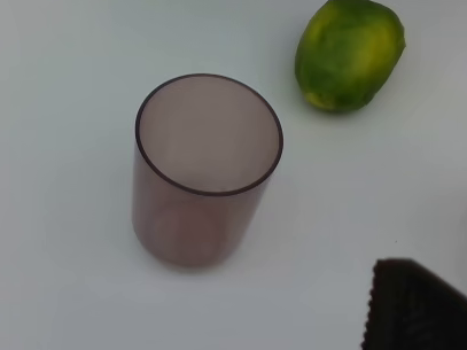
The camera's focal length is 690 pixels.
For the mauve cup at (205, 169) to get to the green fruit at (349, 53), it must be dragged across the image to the right.
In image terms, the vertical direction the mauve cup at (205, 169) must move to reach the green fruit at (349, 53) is up.
